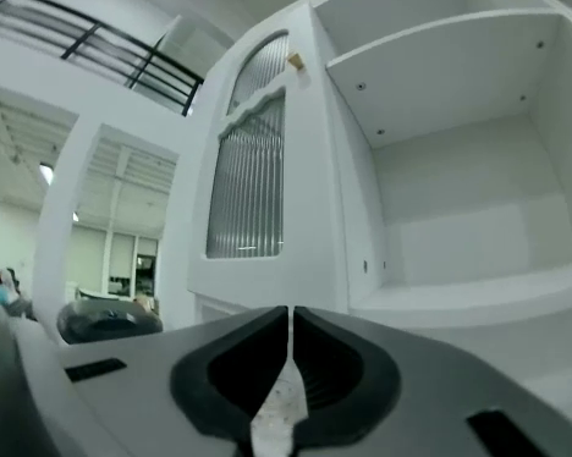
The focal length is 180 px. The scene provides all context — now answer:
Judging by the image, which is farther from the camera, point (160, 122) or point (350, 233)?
point (160, 122)

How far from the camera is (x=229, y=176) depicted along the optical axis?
0.283 meters

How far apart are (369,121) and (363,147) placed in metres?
0.060

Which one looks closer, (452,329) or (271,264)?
(452,329)

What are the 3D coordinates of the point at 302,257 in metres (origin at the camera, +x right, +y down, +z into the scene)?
(0.014, 0.026, 0.162)

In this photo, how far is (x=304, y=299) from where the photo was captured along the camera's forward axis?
0.506ft

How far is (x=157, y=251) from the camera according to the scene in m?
5.638

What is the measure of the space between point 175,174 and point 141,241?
17.613ft

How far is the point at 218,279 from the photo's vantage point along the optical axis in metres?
0.248

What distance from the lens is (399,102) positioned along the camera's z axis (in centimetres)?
24.0

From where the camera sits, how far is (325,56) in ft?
0.720

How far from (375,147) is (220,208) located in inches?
13.95

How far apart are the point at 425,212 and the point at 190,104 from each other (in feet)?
8.494

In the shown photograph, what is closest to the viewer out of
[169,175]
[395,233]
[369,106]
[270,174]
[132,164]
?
[270,174]

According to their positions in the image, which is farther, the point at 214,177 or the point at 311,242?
the point at 214,177

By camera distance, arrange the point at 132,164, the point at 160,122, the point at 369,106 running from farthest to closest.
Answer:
the point at 132,164, the point at 160,122, the point at 369,106

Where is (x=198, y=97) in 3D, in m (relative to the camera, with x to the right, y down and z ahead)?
(-1.053, -1.539, 1.784)

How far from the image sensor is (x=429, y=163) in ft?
0.973

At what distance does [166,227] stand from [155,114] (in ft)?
3.618

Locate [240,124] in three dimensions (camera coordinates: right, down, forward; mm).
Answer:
(-83, -186, 298)

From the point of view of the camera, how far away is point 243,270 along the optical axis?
0.699ft

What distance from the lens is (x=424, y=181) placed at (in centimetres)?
30.1

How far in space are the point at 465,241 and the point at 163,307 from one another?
5.369 feet
